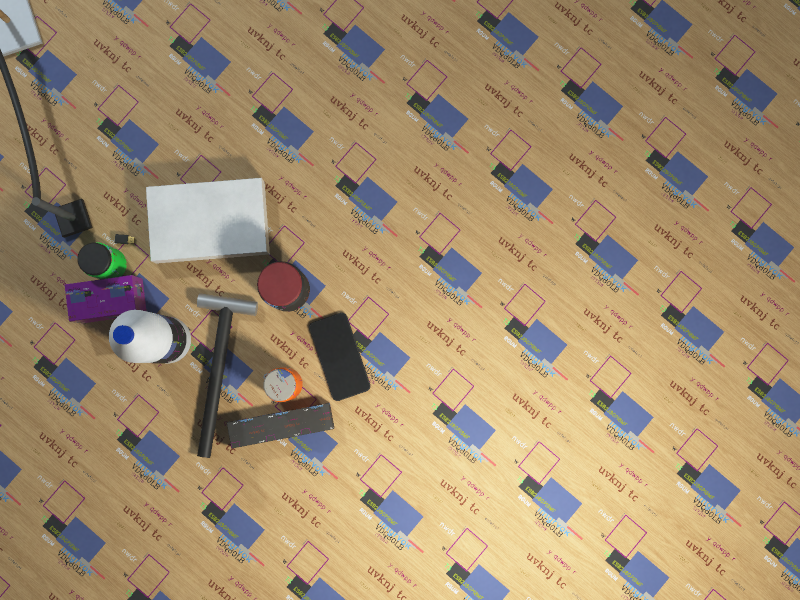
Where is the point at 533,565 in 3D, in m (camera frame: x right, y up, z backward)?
(0.247, -0.492, -1.880)

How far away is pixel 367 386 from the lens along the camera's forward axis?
189.5 cm

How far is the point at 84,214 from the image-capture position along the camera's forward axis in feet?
6.27

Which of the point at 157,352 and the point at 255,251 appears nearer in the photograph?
the point at 157,352

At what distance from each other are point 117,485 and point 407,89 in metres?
0.93

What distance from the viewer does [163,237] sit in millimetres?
1878

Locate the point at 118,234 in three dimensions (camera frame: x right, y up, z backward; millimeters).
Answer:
(-531, 124, -1914)

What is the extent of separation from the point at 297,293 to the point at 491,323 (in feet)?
1.25

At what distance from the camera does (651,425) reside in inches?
74.67

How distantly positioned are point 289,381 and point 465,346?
344 millimetres

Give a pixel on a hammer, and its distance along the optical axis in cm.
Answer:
(218, 360), 188.1 cm

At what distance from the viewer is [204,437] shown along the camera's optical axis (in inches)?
73.70

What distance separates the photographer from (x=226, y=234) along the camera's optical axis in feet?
6.16

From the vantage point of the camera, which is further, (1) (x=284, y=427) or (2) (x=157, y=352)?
(1) (x=284, y=427)

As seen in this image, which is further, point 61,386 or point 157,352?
point 61,386

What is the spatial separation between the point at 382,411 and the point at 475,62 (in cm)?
68.9

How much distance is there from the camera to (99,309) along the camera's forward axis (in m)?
1.83

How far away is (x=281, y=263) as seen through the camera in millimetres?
1784
